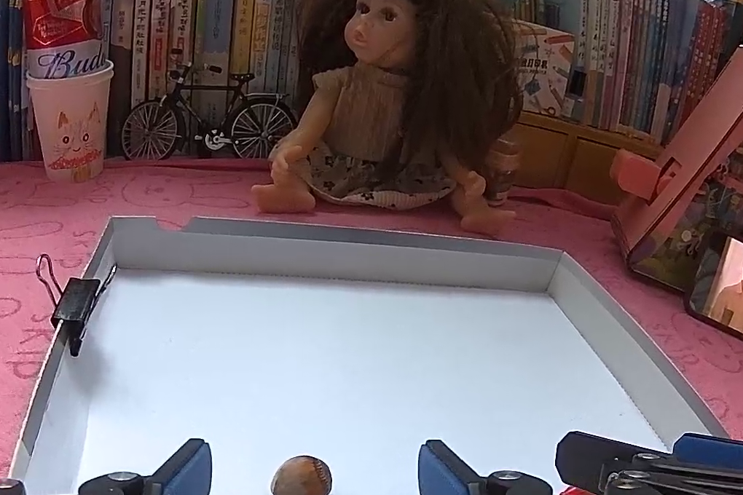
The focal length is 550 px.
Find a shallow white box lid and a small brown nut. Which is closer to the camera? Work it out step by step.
Shallow white box lid: at (337, 243), depth ≈ 32.3 cm
Small brown nut: at (301, 481), depth ≈ 18.1 cm
Depths: 18.1 < 32.3
Answer: small brown nut
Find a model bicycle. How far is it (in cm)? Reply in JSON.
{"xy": [210, 116], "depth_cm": 48.7}
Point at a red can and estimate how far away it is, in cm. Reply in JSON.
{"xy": [63, 18], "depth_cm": 33.9}
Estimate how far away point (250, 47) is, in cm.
48.1
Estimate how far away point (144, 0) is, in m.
0.424
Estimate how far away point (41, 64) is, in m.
0.357
